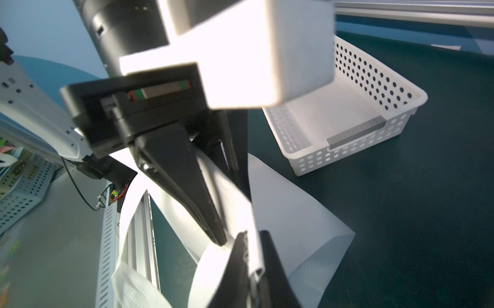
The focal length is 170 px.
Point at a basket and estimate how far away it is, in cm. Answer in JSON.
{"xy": [355, 112], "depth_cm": 35.9}
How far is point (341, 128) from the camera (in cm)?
35.2
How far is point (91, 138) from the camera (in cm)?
8.5
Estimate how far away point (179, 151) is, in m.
0.098
